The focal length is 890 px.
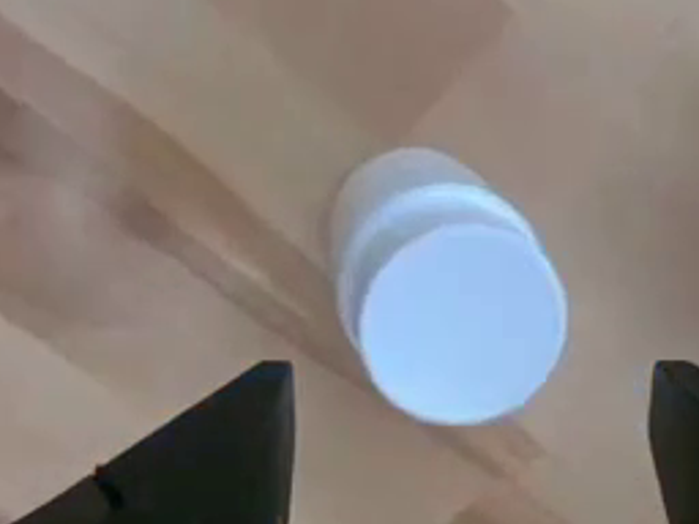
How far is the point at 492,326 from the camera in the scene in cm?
15.0

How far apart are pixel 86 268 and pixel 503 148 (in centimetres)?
10.4

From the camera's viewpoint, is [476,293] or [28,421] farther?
[28,421]

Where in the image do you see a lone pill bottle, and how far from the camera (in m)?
(449, 304), 0.148 m

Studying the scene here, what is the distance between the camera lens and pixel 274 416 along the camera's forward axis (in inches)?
3.66

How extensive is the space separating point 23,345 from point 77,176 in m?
0.044

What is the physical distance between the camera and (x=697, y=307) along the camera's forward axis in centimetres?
22.6

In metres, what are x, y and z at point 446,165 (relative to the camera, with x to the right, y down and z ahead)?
(0.022, -0.022, 0.198)

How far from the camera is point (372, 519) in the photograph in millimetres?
237

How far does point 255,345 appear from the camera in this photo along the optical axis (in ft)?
0.730

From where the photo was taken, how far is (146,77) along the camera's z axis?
0.204 m

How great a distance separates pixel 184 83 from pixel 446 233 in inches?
3.45

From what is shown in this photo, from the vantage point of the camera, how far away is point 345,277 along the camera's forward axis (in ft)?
0.544

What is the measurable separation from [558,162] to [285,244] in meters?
0.069

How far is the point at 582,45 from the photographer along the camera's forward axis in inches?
8.16

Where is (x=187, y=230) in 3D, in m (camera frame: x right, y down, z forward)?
(-0.038, -0.007, 0.214)

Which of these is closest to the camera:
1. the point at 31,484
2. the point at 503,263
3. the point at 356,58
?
the point at 503,263

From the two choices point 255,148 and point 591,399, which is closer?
point 255,148
